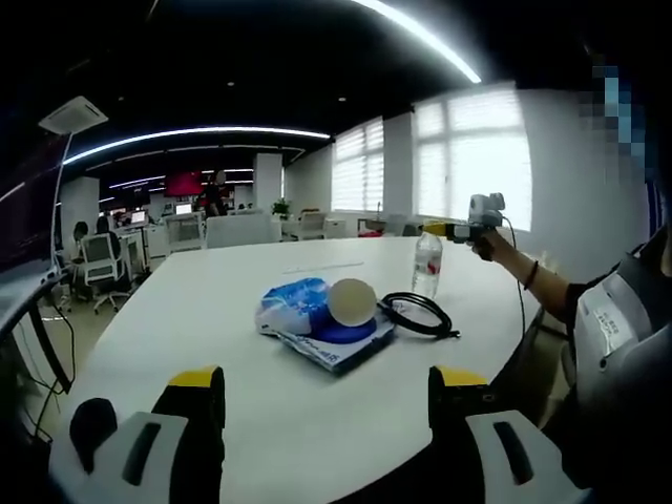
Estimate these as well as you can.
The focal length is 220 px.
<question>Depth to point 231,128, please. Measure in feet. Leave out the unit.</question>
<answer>10.4</answer>
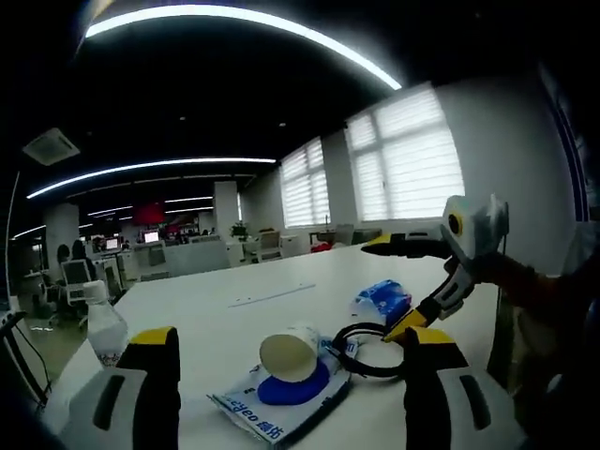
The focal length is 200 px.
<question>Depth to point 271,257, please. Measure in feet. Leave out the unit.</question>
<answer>11.4</answer>
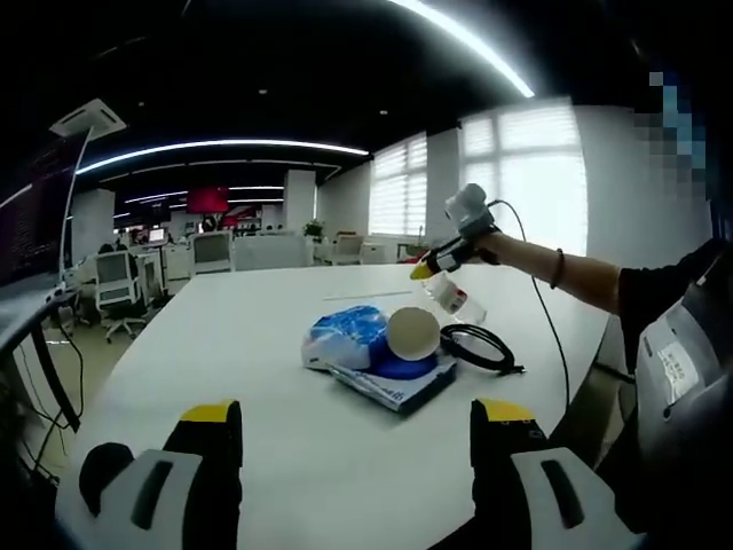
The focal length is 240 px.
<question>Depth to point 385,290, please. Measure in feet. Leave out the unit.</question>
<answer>2.6</answer>
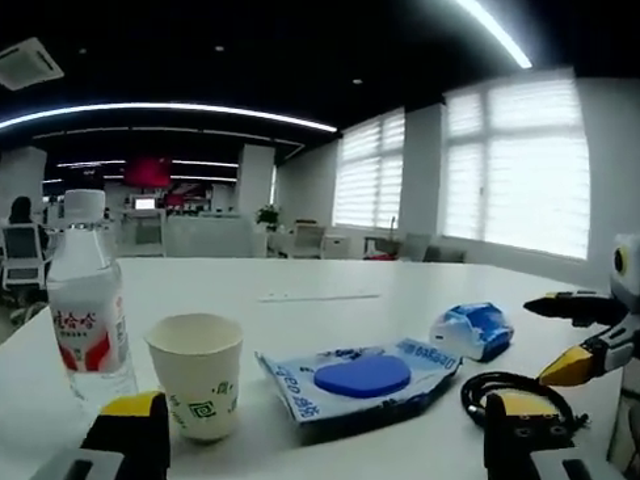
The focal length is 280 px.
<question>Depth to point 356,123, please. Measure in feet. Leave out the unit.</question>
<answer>14.9</answer>
